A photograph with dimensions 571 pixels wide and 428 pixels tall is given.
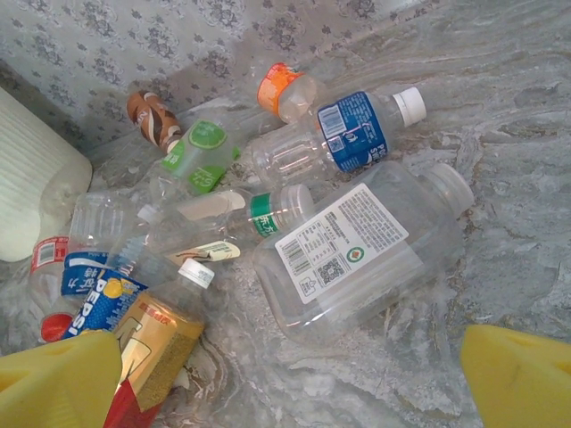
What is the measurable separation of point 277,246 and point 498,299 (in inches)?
6.21

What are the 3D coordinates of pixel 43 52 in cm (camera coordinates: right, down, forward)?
(-38.1, -25.4, 53.9)

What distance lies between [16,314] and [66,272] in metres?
0.202

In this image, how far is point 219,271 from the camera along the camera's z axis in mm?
358

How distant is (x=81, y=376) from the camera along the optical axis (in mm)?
78

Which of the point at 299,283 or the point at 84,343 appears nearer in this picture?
the point at 84,343

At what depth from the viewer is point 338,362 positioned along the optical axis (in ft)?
0.841

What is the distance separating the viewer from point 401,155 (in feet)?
1.080

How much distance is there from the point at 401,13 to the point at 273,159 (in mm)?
295

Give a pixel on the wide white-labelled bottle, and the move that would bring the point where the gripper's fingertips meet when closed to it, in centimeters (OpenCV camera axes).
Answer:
(357, 251), offset (4.7, -1.0, 14.6)

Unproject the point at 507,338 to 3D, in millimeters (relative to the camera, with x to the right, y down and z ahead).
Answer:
(51, 29, 80)

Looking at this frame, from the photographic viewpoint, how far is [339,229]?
25.7 centimetres

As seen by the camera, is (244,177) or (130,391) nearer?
(130,391)

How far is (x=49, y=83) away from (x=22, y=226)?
252mm

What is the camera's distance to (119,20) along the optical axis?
1.601 ft

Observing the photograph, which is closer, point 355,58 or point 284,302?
point 284,302

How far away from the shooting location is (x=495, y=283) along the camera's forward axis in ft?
0.775

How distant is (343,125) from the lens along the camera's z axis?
299 mm
